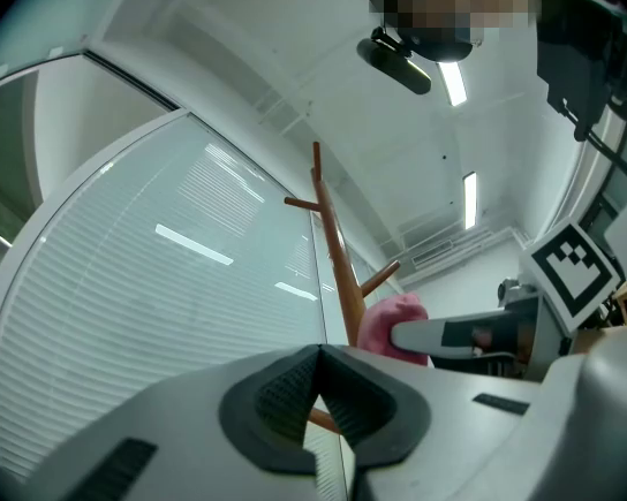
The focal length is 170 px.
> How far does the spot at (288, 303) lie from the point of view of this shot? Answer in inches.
27.5 inches
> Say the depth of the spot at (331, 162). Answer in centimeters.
202.5 centimeters
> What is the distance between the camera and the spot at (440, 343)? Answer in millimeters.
112 millimeters
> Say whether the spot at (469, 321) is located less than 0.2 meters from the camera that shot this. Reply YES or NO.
YES
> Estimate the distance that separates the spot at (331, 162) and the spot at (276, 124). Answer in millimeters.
778 millimeters
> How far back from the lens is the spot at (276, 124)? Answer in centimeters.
161.0 centimeters
